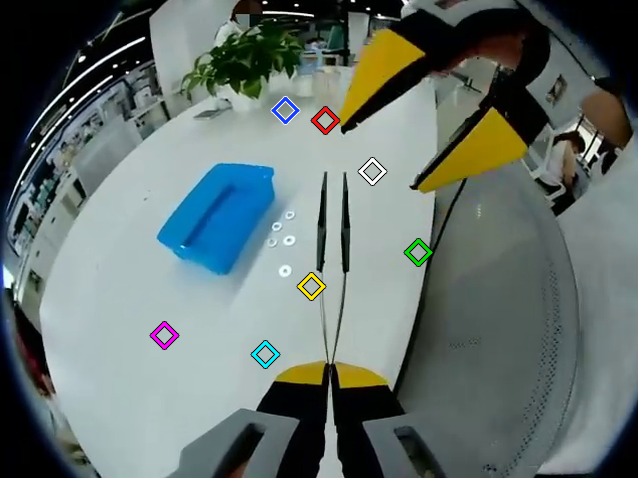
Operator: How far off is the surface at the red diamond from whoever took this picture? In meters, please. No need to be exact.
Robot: 0.52 m
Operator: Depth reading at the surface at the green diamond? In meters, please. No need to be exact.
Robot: 0.27 m
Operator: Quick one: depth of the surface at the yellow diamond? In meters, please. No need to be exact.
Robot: 0.25 m
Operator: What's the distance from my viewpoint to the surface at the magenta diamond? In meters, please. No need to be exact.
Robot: 0.21 m
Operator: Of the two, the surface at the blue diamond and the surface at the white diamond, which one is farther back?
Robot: the surface at the blue diamond
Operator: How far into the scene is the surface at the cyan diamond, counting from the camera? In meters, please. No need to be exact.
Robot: 0.21 m
